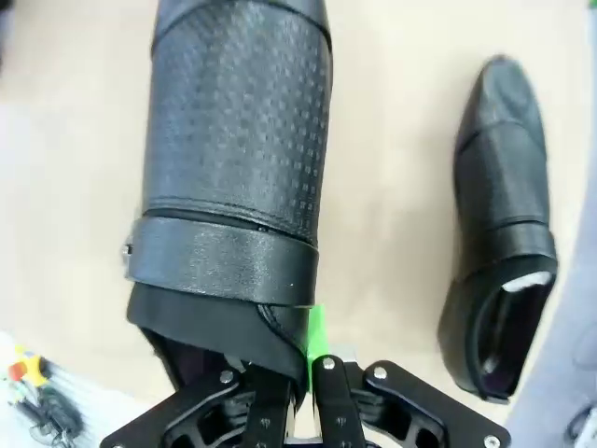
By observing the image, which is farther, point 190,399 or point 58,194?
point 58,194

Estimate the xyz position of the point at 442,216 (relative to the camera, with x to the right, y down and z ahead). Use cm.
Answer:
(12.4, -1.3, 27.6)

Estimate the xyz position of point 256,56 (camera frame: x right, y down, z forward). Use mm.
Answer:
(-12, -51, 91)

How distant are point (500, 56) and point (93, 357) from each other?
0.569 meters

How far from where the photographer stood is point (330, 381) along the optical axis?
9.8cm

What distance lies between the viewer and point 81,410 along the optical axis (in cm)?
58.4

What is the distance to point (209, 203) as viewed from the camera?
0.090m

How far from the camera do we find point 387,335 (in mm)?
305

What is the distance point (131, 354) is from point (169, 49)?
37.0 centimetres

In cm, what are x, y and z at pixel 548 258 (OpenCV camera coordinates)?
(16.1, 1.8, 17.8)

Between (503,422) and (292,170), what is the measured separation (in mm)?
409

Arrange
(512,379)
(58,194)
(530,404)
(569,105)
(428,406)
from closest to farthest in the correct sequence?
(428,406) → (512,379) → (569,105) → (58,194) → (530,404)

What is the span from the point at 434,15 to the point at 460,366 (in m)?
0.292

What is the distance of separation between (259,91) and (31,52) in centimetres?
43.5

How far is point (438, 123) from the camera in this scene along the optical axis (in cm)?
25.9

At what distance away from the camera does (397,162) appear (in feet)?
0.891

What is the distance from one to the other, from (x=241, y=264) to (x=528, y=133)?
9.59 inches

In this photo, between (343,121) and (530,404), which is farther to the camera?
(530,404)

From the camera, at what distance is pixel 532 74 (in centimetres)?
23.4

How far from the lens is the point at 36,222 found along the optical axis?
1.118ft

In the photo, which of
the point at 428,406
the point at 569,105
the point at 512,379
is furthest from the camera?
the point at 569,105

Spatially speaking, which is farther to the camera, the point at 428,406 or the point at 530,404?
the point at 530,404

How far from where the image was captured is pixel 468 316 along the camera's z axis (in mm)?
212
